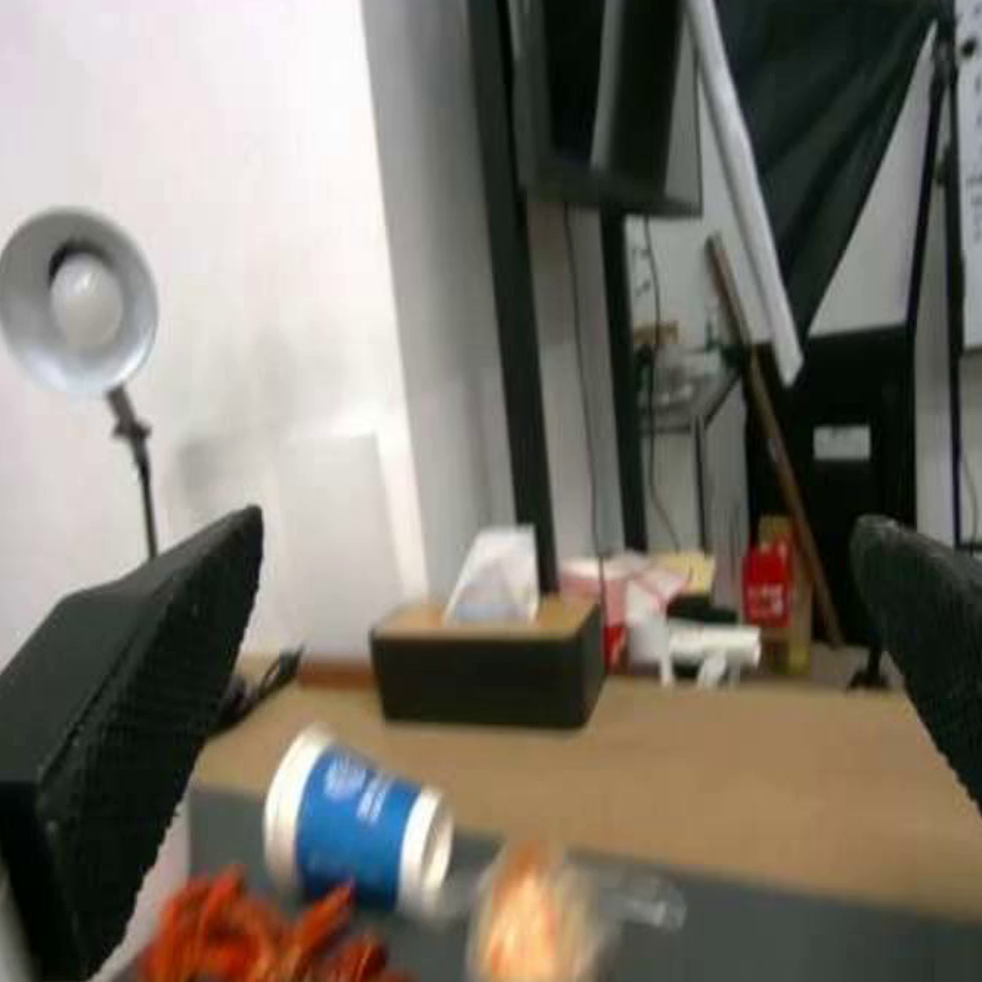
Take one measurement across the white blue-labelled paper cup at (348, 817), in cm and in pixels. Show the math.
Physical size ~ 13.5 cm
Opposite edges: (267, 801), (450, 838)
Size in the image = sqrt((450 - 267)**2 + (838 - 801)**2) = 187 px
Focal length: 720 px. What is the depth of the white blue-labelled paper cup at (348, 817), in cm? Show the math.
Depth = focal length * physical size / size in the image = 720 * 13.5 / 187 = 52.0 cm
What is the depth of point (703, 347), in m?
2.51
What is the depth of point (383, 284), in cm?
80.0
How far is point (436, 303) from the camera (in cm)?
87.3
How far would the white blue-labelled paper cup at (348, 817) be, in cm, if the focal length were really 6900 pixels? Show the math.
Depth = focal length * physical size / size in the image = 6900 * 13.5 / 187 = 498.1 cm
